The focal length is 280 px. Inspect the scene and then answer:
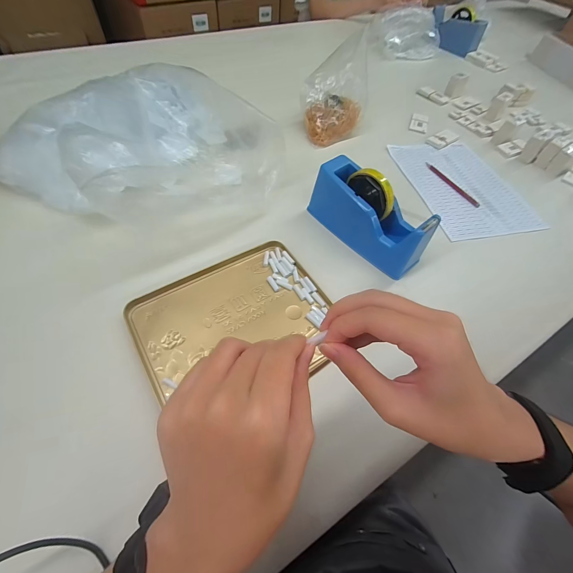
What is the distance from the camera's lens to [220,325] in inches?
15.01

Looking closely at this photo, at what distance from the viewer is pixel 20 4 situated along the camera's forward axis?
139.4cm

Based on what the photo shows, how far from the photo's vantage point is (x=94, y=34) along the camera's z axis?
1592mm

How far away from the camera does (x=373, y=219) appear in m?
0.420

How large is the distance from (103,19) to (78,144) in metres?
1.946

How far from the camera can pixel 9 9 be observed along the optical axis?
1.378 metres

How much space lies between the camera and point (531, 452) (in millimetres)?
178

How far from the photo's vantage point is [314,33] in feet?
3.792

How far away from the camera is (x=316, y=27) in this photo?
1185mm

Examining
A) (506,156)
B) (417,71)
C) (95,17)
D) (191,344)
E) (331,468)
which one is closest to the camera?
(331,468)

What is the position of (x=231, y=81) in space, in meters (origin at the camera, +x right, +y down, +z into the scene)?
(-0.161, -0.601, 0.821)

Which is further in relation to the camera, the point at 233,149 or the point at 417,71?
the point at 417,71

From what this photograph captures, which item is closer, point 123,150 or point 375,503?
point 123,150

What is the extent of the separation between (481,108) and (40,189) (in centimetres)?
108.7

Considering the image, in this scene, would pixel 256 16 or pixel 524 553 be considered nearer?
pixel 524 553

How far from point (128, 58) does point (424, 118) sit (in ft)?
2.973

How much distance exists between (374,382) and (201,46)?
130.2 cm

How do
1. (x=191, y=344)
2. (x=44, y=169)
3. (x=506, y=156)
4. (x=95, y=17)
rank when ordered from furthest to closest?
(x=95, y=17) > (x=506, y=156) > (x=44, y=169) > (x=191, y=344)

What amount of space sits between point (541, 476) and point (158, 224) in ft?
1.769

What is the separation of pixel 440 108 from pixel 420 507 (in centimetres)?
136.3

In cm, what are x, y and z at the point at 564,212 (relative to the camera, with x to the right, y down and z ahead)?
(62.5, -16.6, 63.1)

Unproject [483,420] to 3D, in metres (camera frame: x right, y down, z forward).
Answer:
(0.110, 0.074, 0.156)

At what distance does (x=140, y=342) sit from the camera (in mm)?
355
